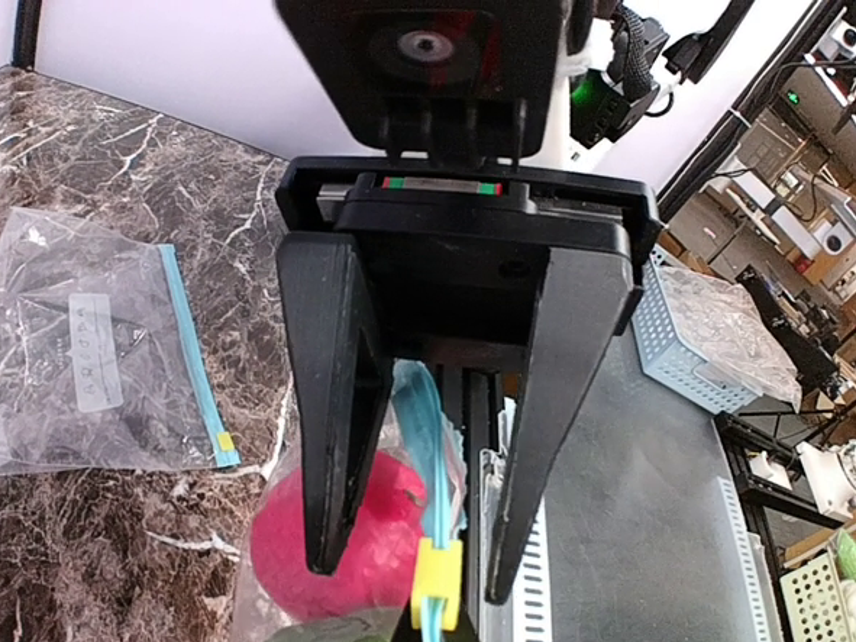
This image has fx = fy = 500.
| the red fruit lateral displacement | left: 1.8 cm |
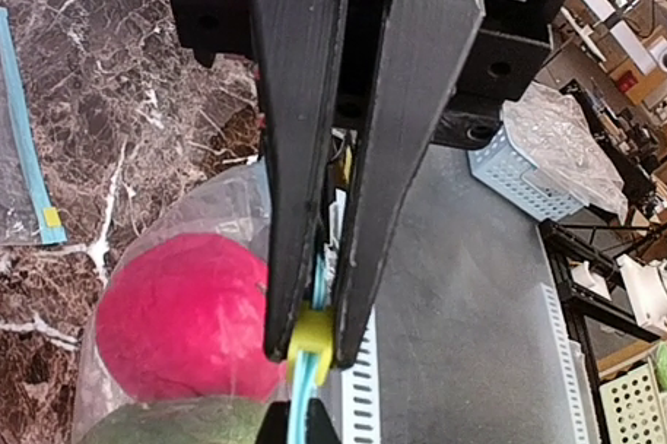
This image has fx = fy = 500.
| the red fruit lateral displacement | left: 3.6 cm |
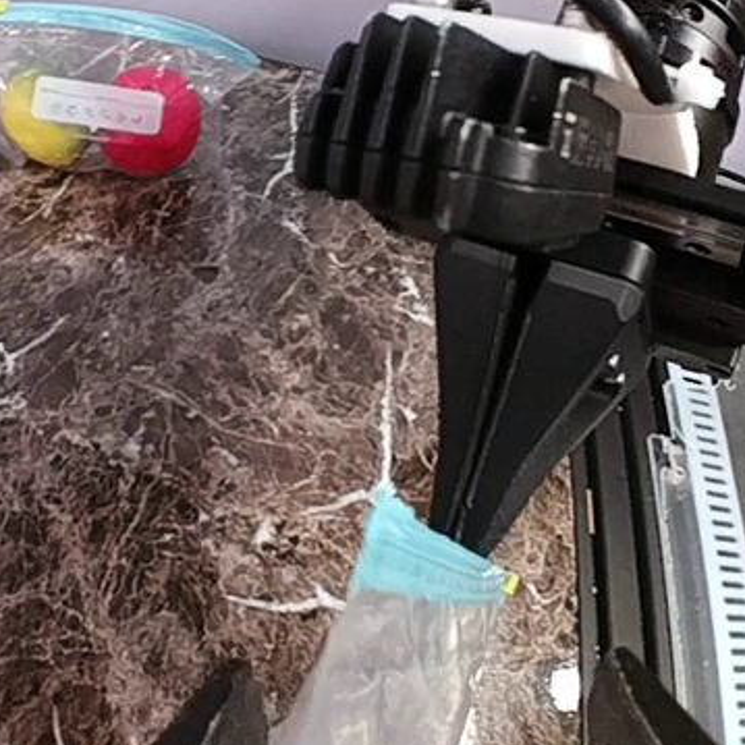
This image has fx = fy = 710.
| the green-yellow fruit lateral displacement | left: 24.1 cm |
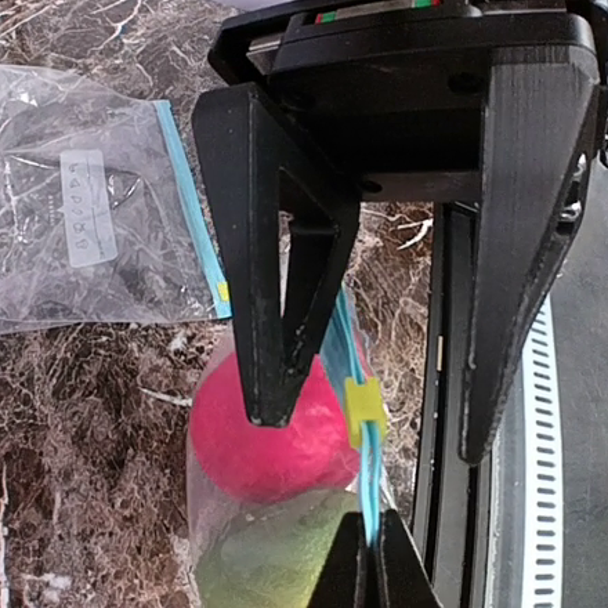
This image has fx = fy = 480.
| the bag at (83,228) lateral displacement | left: 19.8 cm |
